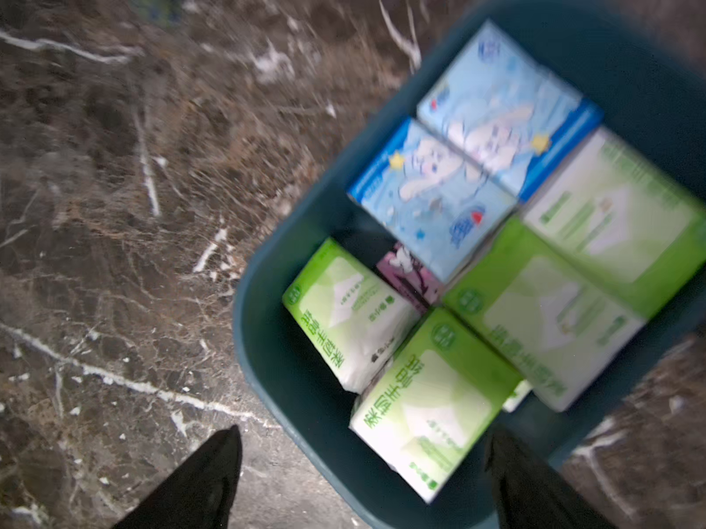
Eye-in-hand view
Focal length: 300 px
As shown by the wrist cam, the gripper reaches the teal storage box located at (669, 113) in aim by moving up.
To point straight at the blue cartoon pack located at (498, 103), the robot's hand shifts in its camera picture up.
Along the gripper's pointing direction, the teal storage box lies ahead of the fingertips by 10 centimetres.
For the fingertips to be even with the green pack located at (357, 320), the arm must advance 7 centimetres.
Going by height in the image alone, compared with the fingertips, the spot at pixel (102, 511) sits lower.
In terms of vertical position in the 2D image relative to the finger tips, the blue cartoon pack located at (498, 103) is further up.
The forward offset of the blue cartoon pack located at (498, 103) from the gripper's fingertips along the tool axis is 11 centimetres.
